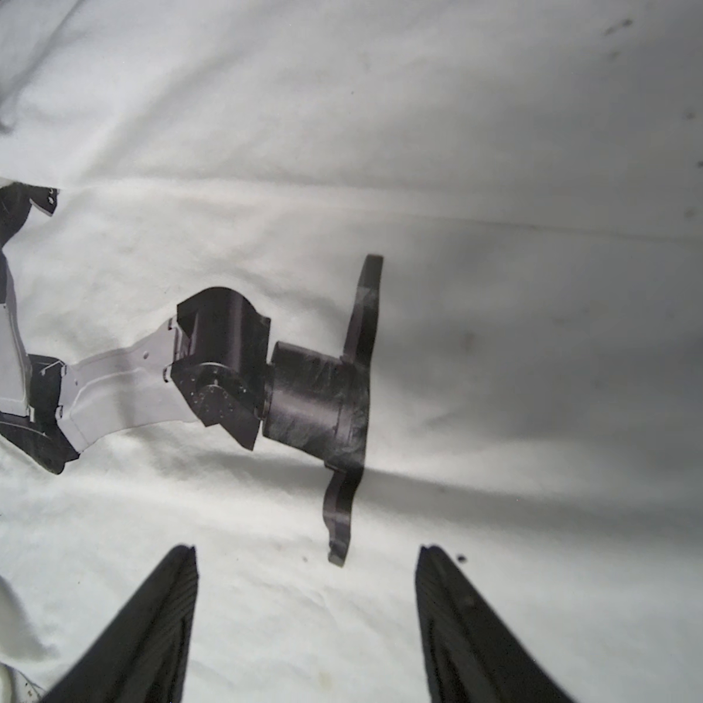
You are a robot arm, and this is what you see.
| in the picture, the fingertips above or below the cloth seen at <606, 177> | Below. |
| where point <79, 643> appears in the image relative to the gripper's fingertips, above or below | Below. |
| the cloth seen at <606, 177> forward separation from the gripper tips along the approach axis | 5.9 cm. |
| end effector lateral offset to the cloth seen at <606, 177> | 8.8 cm right. |
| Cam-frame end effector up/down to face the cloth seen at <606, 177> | Up. |
